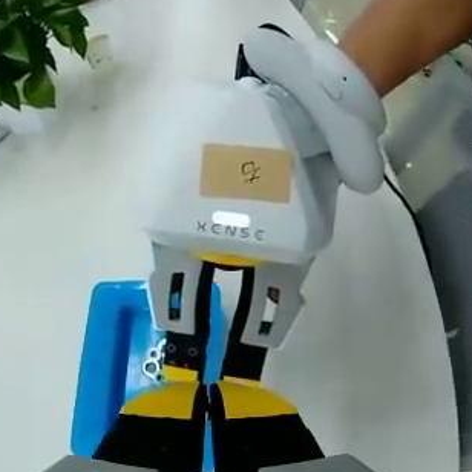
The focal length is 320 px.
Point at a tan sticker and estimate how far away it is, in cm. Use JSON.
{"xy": [255, 173], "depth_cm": 8.8}
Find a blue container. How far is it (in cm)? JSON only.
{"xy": [118, 337], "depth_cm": 31.2}
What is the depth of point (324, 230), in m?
0.095
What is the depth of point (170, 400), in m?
0.094
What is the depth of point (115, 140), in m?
0.503
